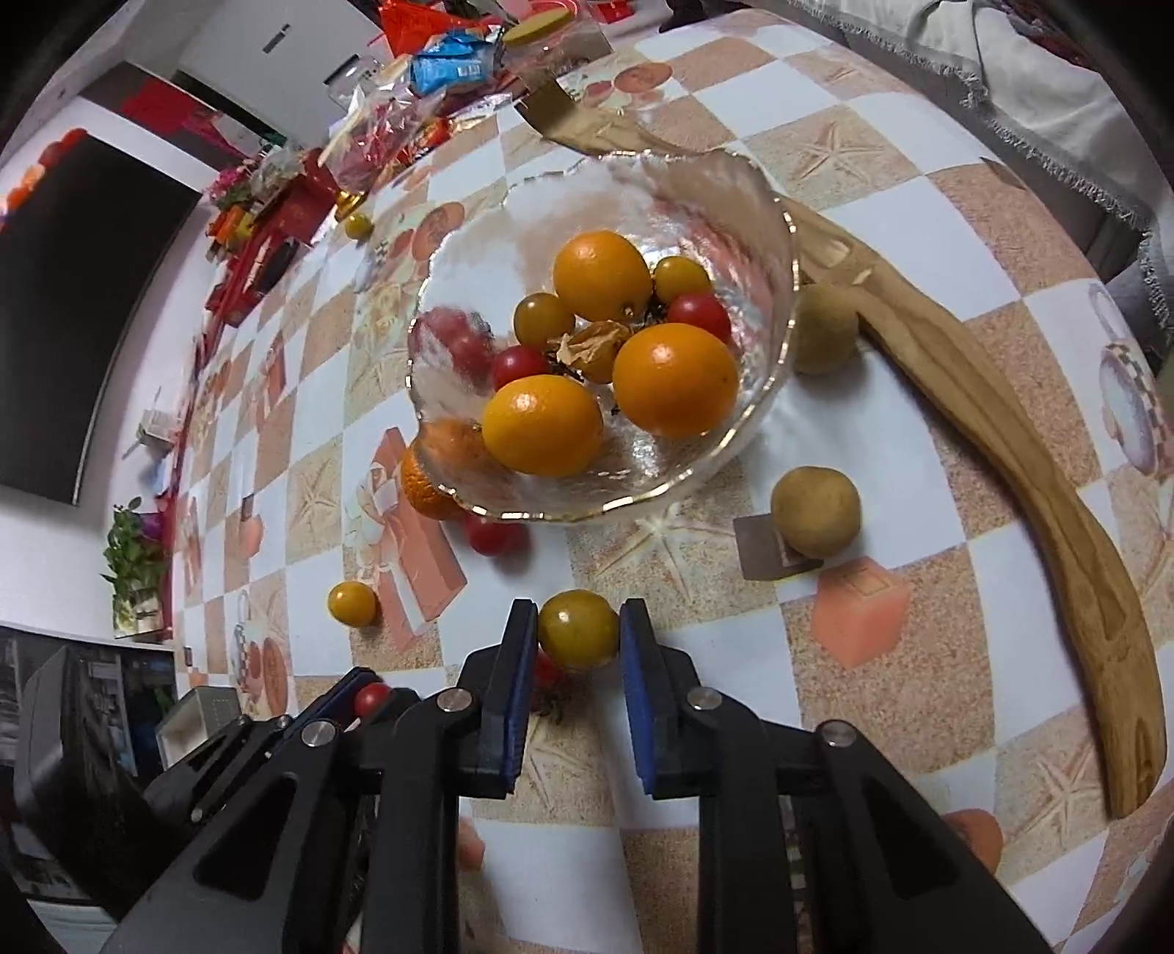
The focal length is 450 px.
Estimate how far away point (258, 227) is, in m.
1.604
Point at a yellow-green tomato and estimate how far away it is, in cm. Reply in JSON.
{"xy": [579, 629], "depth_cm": 11.6}
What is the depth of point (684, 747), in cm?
6.8
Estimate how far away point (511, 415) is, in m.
0.131
